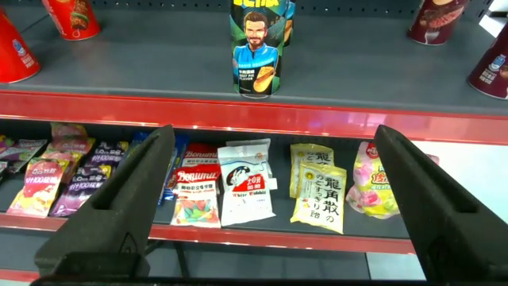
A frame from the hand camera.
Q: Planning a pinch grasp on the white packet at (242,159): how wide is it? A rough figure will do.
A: I'd say 5 in.
